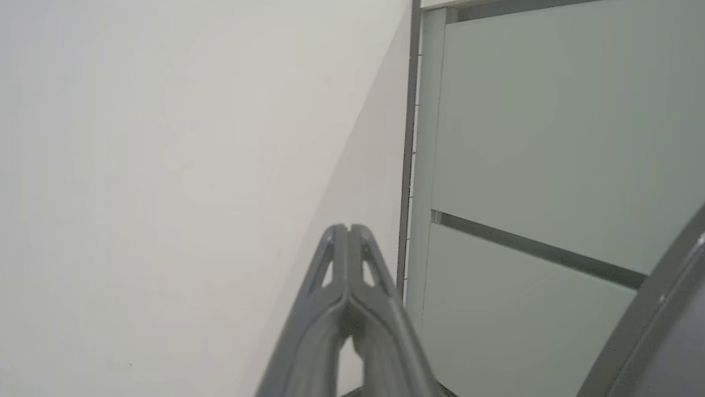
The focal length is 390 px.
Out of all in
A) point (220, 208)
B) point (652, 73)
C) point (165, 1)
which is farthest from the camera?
point (220, 208)

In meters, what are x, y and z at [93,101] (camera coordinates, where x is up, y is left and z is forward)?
(0.138, 0.369, 0.551)

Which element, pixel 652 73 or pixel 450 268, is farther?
pixel 450 268

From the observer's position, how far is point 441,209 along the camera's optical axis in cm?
82.6

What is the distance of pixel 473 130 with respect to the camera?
2.356 ft

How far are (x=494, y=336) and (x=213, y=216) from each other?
581 mm

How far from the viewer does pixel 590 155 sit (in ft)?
1.818

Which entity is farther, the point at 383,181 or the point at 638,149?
the point at 383,181

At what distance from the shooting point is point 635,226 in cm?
52.5

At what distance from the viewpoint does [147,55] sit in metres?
0.572

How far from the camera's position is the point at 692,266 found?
168 millimetres

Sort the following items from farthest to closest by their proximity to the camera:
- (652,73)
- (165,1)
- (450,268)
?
(450,268) > (165,1) > (652,73)

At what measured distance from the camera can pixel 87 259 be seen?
1.943 feet

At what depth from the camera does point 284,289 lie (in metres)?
0.795

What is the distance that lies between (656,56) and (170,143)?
68.9 centimetres

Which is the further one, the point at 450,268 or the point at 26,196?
the point at 450,268

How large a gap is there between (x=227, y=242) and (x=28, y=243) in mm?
285

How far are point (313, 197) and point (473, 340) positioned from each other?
45.0 centimetres

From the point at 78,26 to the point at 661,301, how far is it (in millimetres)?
680

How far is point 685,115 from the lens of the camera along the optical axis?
0.452 metres

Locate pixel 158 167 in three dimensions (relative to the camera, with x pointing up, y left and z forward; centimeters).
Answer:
(4.9, 30.5, 61.6)

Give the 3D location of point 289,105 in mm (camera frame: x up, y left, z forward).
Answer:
(167, 114, 700)

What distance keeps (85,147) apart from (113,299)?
244 mm
